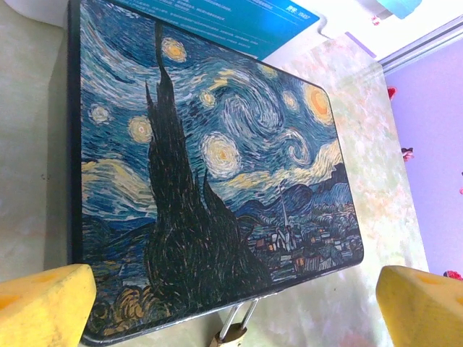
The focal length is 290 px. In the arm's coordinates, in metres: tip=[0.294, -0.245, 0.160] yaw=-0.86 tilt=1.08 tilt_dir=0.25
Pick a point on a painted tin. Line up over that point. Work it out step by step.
Painted tin: at (217, 180)
Where the gripper would land: (156, 269)
Error right in the picture ~ 0.032 m
Error up in the picture ~ 0.054 m
Picture right, in the arm's axes = (cos(yaw), sin(yaw)) = (cos(-0.86), sin(-0.86)) = (0.652, -0.758)
Picture up, in the arm's axes = (-sin(yaw), cos(yaw)) = (0.758, 0.652)
Move = error right * picture right + error up * picture up = 0.032 * (0.652, -0.758) + 0.054 * (0.758, 0.652) = (0.062, 0.011) m
New position = tip + move = (0.294, -0.245) + (0.062, 0.011) = (0.356, -0.234) m
Distance to move = sqrt(0.062**2 + 0.011**2) = 0.063 m
Lined up before moving (within 0.02 m)? 0.063 >= 0.02, so no
